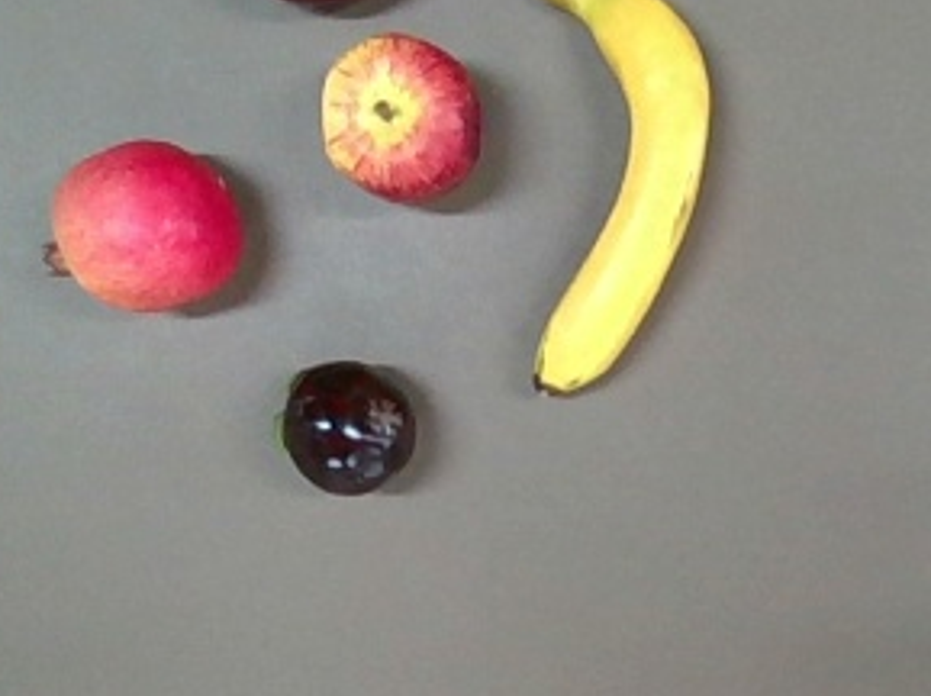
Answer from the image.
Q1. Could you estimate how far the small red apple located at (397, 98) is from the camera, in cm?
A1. 52.2cm.

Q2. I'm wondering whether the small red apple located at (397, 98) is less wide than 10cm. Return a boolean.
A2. True

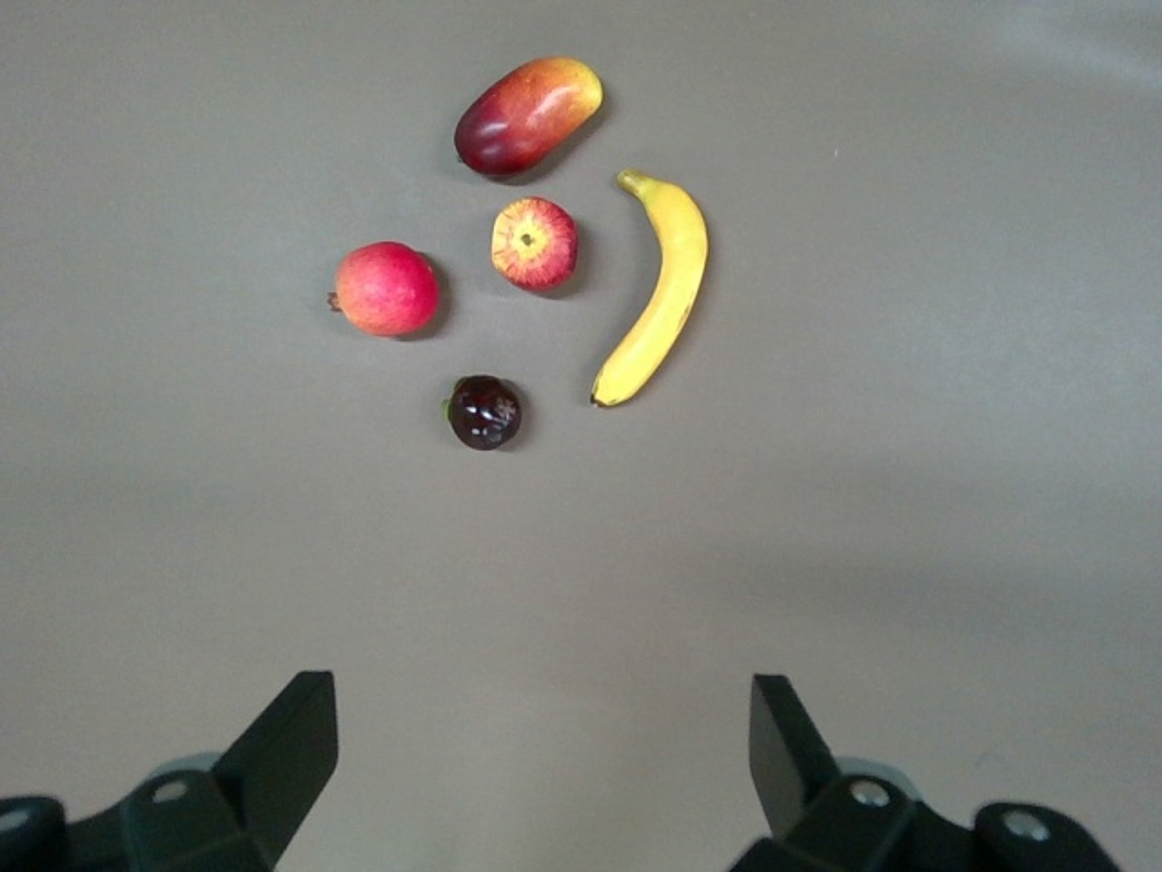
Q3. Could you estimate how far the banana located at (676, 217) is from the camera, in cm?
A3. 54.6cm.

